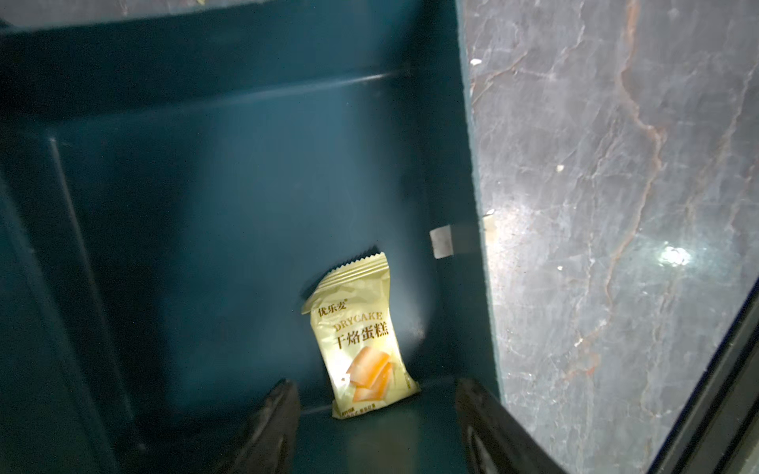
In this photo, the way the open blue drawer near x=206, y=185 must go, left or right, to reach the cream cookie packet is right.
In image terms, the vertical direction the cream cookie packet must move to reach the open blue drawer near x=206, y=185 is up.
